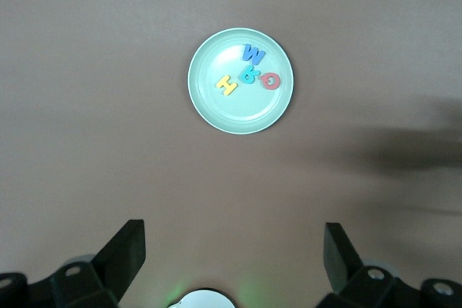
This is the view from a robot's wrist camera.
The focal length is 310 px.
How far away is the mint green plate near (256, 101) from the hand's fingertips? Answer in centimeters.
Answer: Estimated at 44.8 centimetres.
